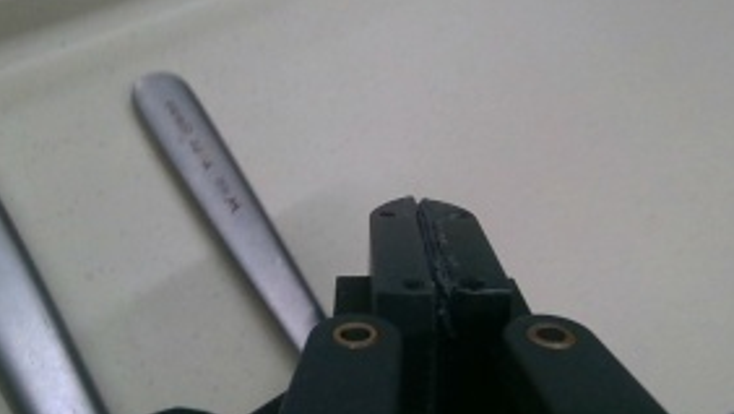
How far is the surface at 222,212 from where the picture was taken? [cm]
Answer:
11.7 centimeters
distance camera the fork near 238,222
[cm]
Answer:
11.7 centimeters
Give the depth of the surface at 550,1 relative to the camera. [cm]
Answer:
18.8 centimeters
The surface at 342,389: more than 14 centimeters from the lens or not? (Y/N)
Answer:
N
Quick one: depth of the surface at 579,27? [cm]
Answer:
18.6 centimeters
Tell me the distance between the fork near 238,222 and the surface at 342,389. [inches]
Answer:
2.5 inches
